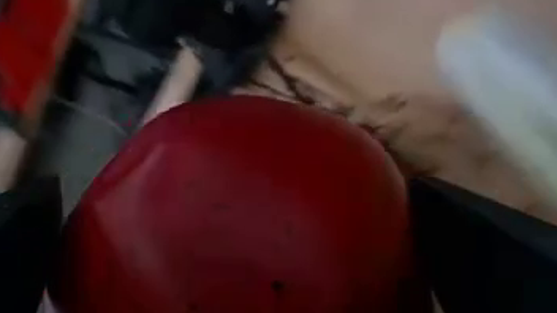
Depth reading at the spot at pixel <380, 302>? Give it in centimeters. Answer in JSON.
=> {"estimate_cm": 9.1}
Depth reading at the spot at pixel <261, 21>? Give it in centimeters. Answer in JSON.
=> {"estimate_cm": 54.9}
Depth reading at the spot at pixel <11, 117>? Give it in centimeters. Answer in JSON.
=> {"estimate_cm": 197.1}
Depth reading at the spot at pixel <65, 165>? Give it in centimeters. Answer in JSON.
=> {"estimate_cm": 378.3}
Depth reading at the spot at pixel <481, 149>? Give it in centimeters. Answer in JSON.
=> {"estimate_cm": 33.5}
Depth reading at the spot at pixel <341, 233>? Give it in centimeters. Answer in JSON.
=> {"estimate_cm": 8.8}
